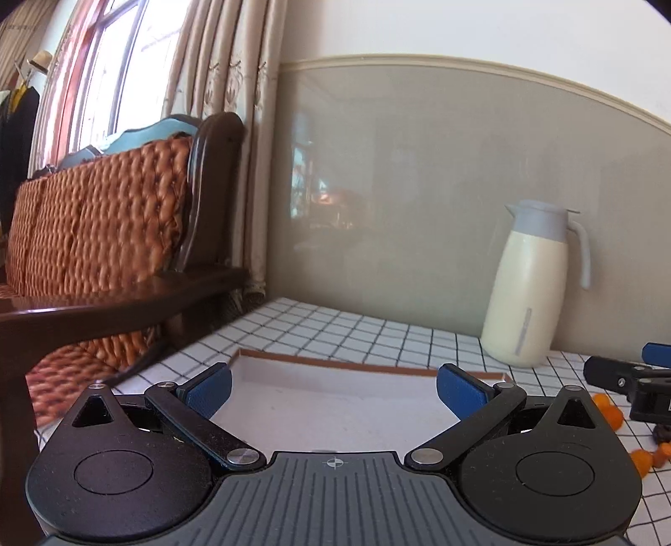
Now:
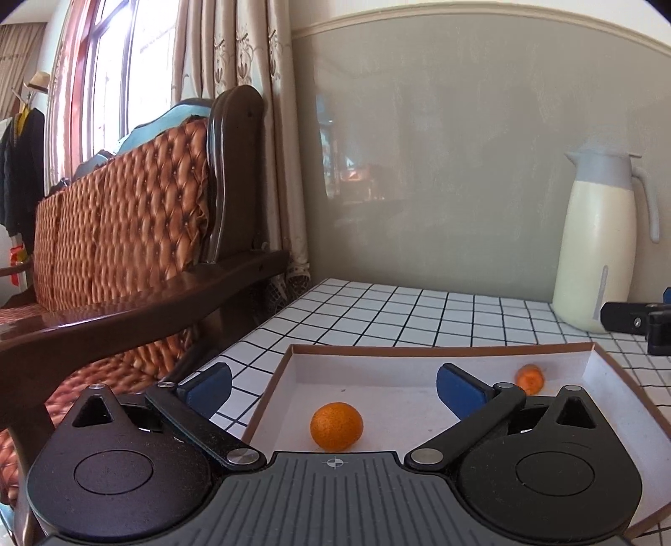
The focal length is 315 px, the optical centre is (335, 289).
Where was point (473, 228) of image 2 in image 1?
[415, 265]
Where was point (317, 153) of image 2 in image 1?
[286, 182]
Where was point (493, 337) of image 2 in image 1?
[418, 362]
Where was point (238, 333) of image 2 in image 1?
[195, 336]
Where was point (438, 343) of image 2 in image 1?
[369, 362]
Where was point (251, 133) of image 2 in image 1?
[229, 157]
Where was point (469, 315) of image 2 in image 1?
[400, 342]
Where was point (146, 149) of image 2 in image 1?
[133, 156]
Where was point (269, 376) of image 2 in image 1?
hidden
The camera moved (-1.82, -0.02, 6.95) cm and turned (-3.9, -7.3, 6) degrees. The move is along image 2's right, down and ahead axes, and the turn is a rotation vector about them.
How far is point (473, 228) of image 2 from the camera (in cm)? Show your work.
Same point in image 1: (415, 265)
Lens distortion: too large to triangulate
Estimated depth ≈ 52.5 cm
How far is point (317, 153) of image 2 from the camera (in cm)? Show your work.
Same point in image 1: (286, 182)
Lens distortion: too large to triangulate
Estimated depth ≈ 60.5 cm
